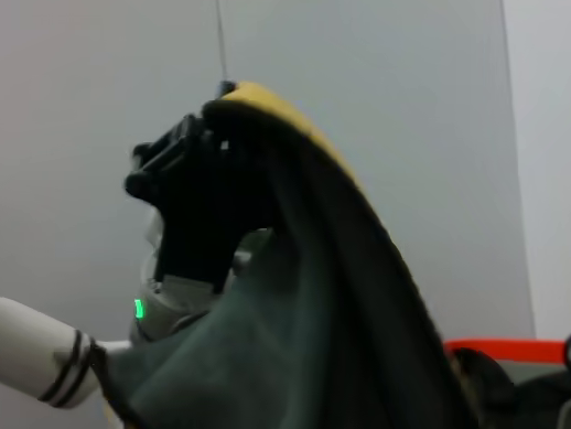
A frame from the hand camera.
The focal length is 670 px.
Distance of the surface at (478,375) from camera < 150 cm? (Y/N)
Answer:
Y
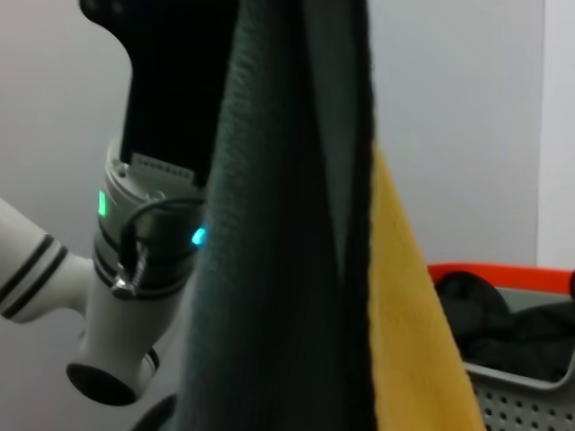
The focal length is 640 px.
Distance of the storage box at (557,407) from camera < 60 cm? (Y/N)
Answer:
Y
